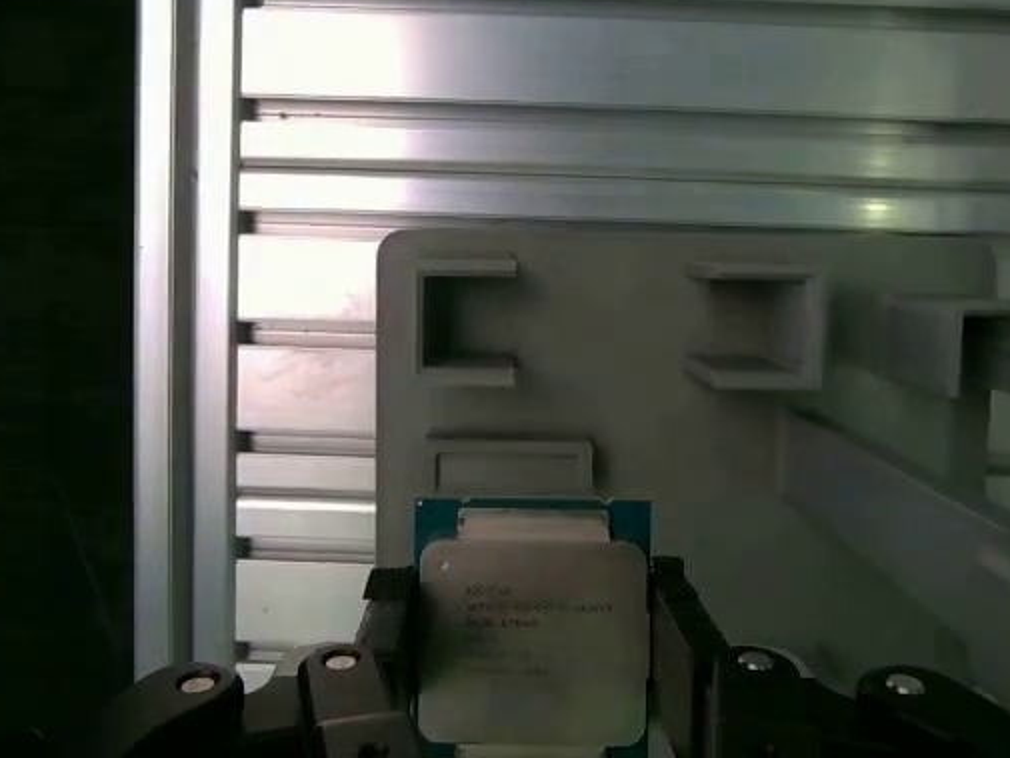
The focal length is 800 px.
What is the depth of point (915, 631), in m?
0.286
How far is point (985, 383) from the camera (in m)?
0.258
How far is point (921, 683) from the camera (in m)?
0.106
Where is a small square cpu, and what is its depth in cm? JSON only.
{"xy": [533, 587], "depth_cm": 14.7}
